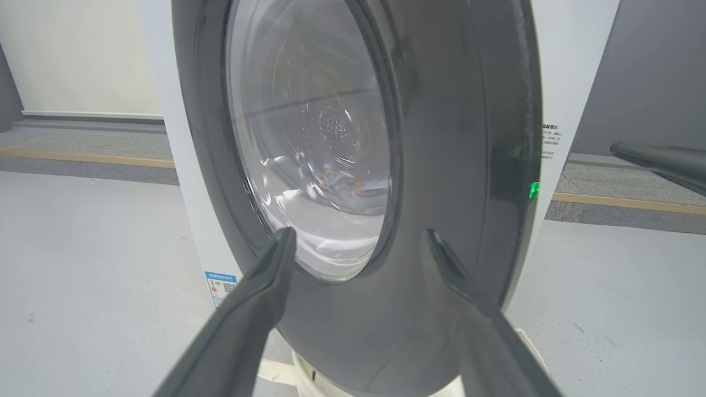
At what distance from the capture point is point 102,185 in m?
1.397

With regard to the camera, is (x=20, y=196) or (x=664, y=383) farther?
(x=20, y=196)

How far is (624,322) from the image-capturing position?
724mm

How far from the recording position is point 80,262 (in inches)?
36.52

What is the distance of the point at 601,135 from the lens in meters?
1.216

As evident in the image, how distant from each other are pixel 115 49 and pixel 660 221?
2303mm

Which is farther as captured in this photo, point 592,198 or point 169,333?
point 592,198

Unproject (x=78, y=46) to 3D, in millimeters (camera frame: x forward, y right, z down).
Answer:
(1361, -1191, -663)

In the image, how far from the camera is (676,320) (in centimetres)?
72.5

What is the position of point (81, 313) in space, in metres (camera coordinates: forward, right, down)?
(0.755, -0.653, 0.277)

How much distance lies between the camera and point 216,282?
0.661 m

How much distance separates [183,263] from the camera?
0.925 meters

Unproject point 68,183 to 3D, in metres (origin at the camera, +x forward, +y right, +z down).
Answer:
(1.406, -1.262, -0.066)

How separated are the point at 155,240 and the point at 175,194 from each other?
1.119 ft

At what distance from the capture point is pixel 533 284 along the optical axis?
84.5 centimetres

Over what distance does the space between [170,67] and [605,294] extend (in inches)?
43.86

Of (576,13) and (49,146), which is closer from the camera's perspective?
(576,13)

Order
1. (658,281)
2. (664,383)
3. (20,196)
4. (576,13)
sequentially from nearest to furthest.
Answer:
(576,13) < (664,383) < (658,281) < (20,196)

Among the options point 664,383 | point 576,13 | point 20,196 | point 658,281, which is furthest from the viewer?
point 20,196

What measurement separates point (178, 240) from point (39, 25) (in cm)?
123.8

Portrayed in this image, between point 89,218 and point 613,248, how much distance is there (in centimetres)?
184.2

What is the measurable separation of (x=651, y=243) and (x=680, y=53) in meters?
0.710

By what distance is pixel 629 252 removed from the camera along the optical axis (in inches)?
38.41
